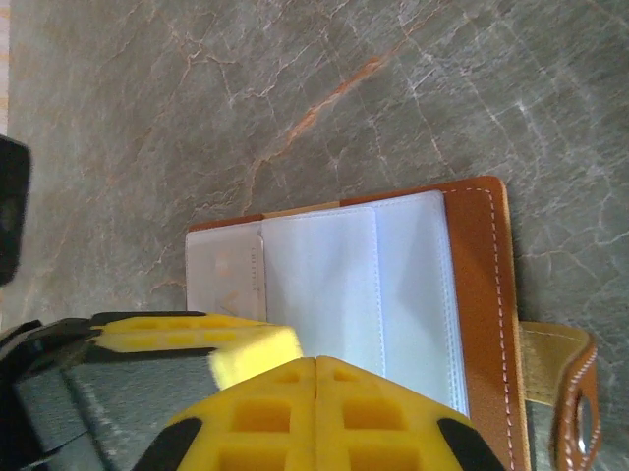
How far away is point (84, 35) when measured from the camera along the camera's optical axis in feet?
1.11

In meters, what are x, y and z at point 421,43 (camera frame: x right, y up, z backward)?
(0.035, 0.064, -0.130)

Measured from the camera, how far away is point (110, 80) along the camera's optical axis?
296mm

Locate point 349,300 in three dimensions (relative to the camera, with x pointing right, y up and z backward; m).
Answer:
(0.011, -0.024, -0.135)

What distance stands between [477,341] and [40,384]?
116 mm

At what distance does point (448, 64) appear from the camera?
124 mm

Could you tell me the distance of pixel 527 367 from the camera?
4.09 inches

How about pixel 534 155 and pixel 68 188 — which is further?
pixel 68 188

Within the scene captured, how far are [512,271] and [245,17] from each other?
0.568ft

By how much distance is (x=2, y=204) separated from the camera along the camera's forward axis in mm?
107

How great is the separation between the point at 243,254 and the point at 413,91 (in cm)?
9.6

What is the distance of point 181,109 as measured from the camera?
0.749 ft

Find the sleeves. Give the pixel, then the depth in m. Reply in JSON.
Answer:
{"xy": [354, 285], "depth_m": 0.134}

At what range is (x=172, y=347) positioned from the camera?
11.0cm

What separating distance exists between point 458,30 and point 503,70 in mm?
21

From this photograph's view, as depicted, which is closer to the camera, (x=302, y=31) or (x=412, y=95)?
(x=412, y=95)

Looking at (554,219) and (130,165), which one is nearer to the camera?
(554,219)

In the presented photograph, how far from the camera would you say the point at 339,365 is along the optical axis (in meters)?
0.09
